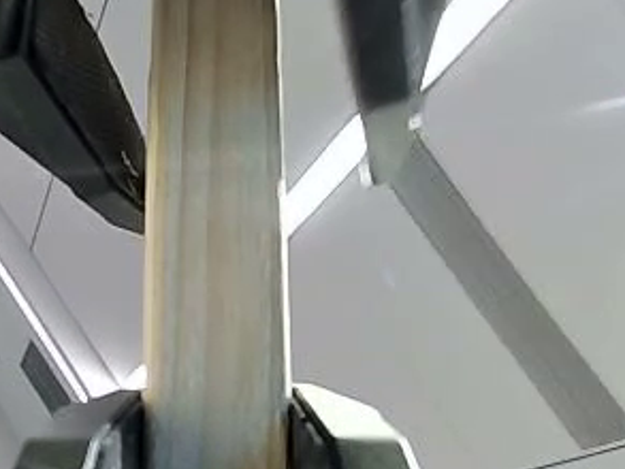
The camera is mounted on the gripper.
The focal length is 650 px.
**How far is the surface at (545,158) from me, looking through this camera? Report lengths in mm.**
1454

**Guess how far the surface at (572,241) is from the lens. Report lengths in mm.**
1458

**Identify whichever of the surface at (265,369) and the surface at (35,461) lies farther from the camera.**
surface at (265,369)

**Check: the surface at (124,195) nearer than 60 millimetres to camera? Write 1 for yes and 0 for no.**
0

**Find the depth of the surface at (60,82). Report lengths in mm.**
120

